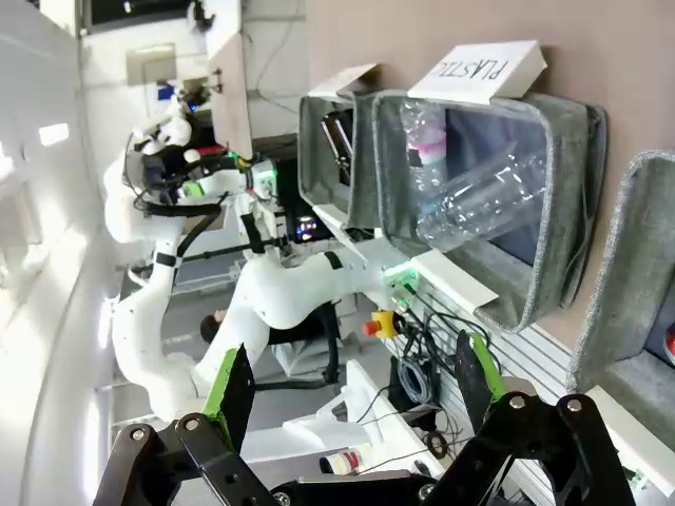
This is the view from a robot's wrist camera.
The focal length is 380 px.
[request] From where this photo was taken, how far away is pixel (513, 39) (centimetres)?
[reply] 34.6 cm
[request] So which is further, pixel (529, 124) or pixel (60, 44)?
[reply] pixel (60, 44)
[request] How much further from the lens than pixel (410, 240) is pixel (238, 37) (centimetres)?
[reply] 89.5 cm
[request] Determine whether pixel (216, 129) is positioned at a distance of less than 100 cm from the camera. Answer yes or no.
[reply] no
[request] So how far away from us is pixel (459, 73) in this picture (centimetres)?
[reply] 33.8 cm
[request] I'd like to know the distance between pixel (216, 129) and pixel (60, 44). Use centimetres.
[reply] 348.9 cm
